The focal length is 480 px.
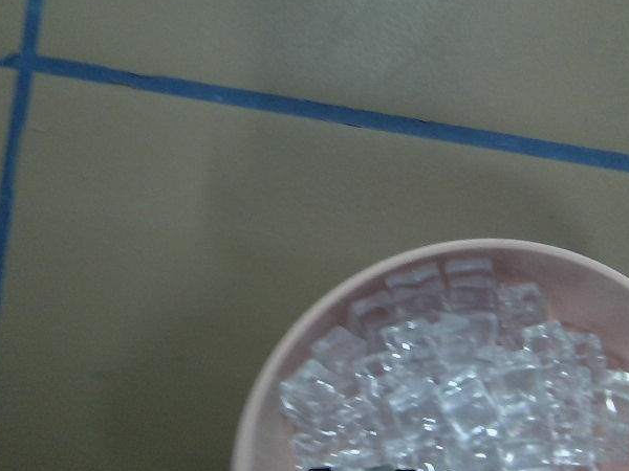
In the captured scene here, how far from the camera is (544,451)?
22.6cm

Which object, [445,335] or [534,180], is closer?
[445,335]

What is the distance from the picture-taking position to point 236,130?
0.283 m

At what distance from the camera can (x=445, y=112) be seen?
28.1cm

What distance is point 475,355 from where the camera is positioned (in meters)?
0.220

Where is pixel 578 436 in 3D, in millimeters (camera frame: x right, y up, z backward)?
(126, -96, -228)

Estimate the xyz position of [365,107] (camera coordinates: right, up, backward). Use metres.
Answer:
(0.030, 0.075, -0.282)

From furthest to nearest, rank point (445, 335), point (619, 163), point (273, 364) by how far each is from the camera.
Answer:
point (619, 163) > point (445, 335) > point (273, 364)

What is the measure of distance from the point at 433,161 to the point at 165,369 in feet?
0.654

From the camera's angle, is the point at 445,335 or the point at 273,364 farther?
the point at 445,335

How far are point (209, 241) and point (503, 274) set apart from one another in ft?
0.532

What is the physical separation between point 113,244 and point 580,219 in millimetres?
273

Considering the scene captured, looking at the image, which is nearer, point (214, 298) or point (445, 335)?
point (445, 335)

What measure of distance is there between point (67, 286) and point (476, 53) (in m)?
0.275

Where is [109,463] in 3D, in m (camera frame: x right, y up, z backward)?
(-0.121, -0.135, -0.288)

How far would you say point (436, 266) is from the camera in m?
0.221

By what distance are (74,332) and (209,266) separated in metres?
0.088

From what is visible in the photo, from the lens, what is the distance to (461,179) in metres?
0.281

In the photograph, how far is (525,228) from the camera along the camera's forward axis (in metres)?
0.281

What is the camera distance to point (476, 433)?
223 mm

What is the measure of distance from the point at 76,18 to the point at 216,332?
201 millimetres

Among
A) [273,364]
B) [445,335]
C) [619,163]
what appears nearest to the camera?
[273,364]

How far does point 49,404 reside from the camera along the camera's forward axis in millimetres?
288
